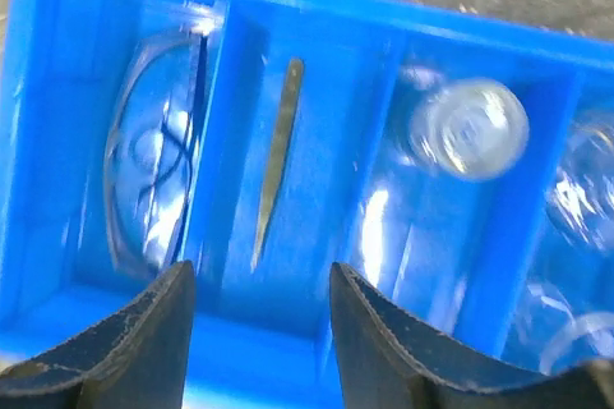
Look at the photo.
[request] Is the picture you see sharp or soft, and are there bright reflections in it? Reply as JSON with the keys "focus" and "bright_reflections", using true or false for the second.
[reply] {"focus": "soft", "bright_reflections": true}
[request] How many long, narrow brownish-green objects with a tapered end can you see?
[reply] There is one long, narrow brownish-green object.
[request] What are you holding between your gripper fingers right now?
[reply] Nothing
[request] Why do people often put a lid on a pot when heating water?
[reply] A lid traps heat and steam, so the water boils sooner.
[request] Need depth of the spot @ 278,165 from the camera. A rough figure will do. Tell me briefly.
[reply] The camera is separated from the spot @ 278,165 by 30 cm.
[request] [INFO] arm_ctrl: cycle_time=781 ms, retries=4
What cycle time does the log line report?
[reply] 781 ms
